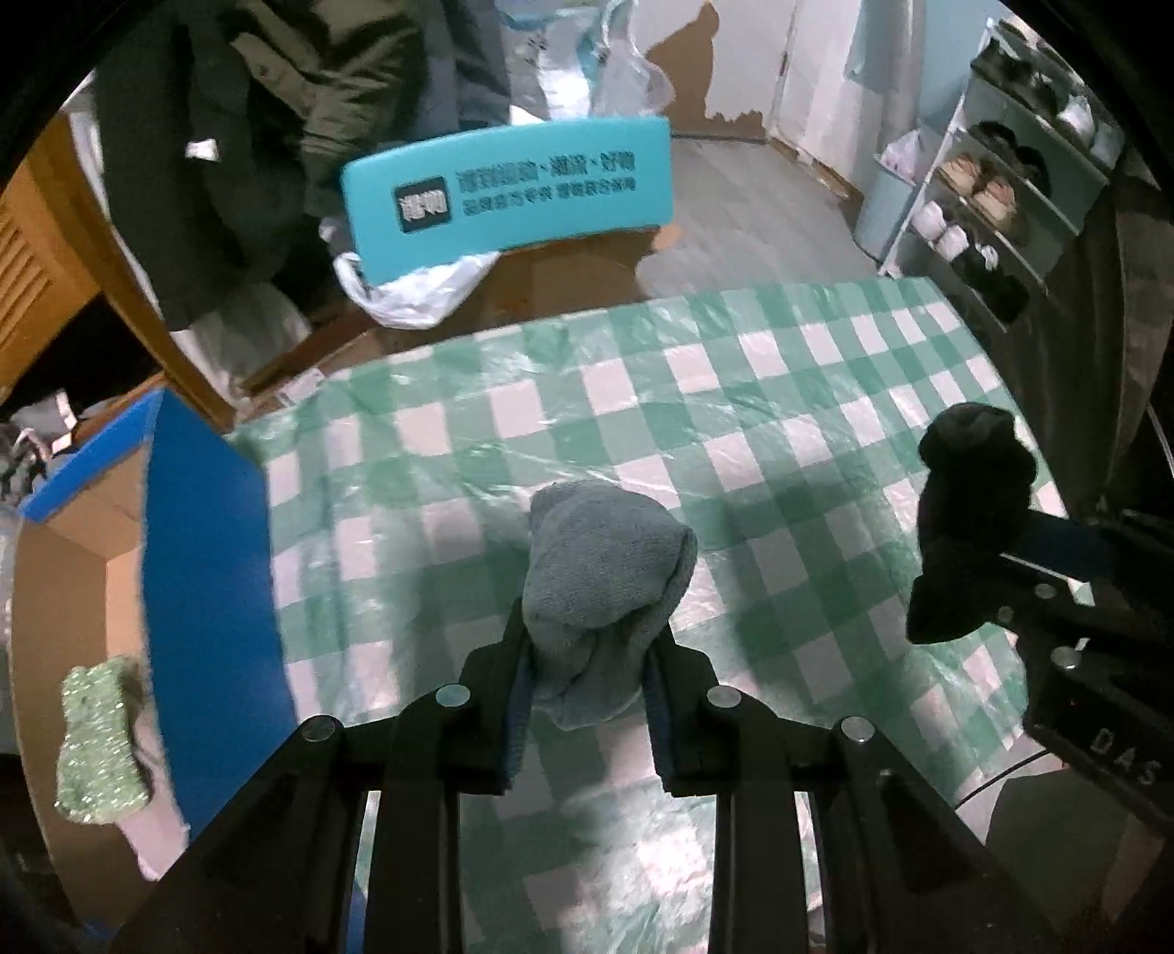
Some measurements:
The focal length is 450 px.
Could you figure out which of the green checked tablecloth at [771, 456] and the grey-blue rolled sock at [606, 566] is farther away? I'd go with the green checked tablecloth.
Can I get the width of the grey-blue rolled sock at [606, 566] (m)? About 0.033 meters, judging by the image.
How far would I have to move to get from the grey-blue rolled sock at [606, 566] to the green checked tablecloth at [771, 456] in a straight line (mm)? Straight line: 221 millimeters.
